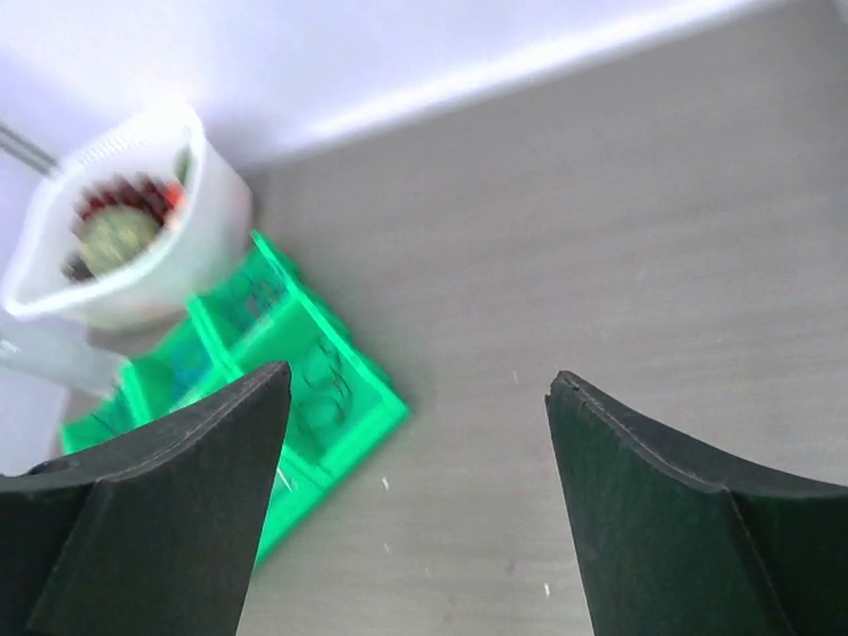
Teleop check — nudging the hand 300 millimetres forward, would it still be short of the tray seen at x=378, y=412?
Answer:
No.
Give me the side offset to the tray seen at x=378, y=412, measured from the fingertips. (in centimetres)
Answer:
4.6 centimetres left.
